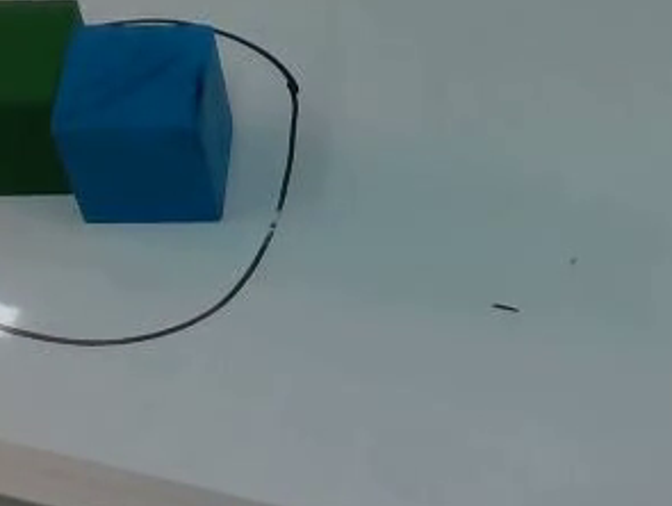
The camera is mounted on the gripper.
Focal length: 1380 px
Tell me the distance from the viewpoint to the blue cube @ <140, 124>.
It's about 448 millimeters away.
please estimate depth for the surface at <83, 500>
Depth: 425 millimeters.
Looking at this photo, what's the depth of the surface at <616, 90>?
517 millimeters from the camera.
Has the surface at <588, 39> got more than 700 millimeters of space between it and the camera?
no
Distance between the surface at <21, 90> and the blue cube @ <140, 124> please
44 millimeters
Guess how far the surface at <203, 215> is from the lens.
It's roughly 483 millimeters from the lens.
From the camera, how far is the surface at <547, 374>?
438 millimeters, roughly.
